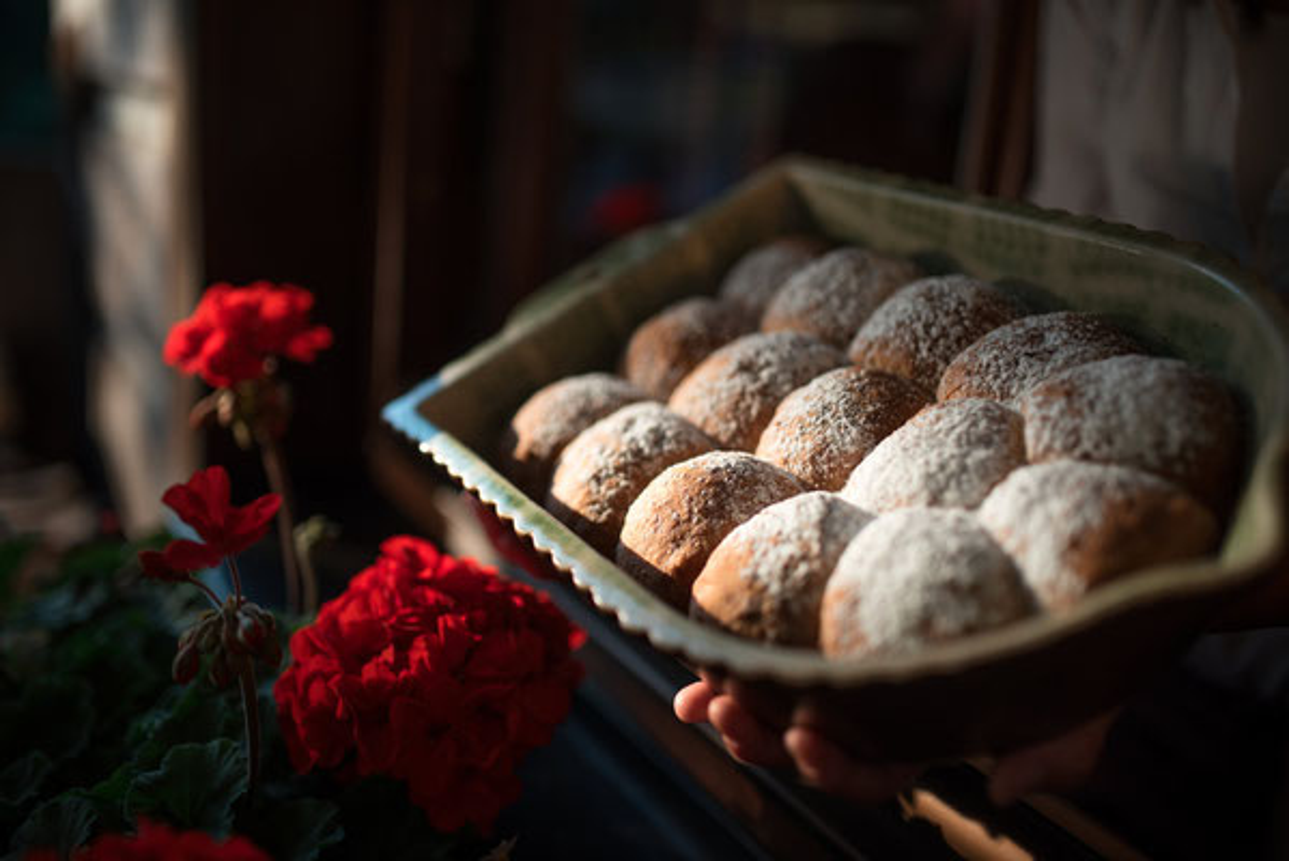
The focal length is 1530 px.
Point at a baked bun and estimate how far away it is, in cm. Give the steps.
Pixel: (1092, 526)
Opposite edges: (984, 526), (1216, 524)
Span in the image = √((1216 - 984)² + (526 - 524)²) = 232 px
Actual span ≈ 6.0 cm
Distance = focal length · actual span / span in the image = 1530 · 6.0 / 232 = 39.6 cm
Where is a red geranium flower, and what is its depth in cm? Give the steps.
Pixel: (429, 681)
Opposite edges: (274, 689), (579, 674)
Span in the image = √((579 - 274)² + (689 - 674)²) = 305 px
Actual span ≈ 9.6 cm
Distance = focal length · actual span / span in the image = 1530 · 9.6 / 305 = 48.2 cm
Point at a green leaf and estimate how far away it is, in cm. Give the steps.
Pixel: (192, 786)
Opposite edges: (125, 808), (244, 769)
Span in the image = √((244 - 125)² + (808 - 769)²) = 125 px
Actual span ≈ 3.7 cm
Distance = focal length · actual span / span in the image = 1530 · 3.7 / 125 = 45.3 cm
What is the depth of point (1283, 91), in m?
0.556
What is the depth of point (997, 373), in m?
0.470
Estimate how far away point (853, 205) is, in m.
0.606
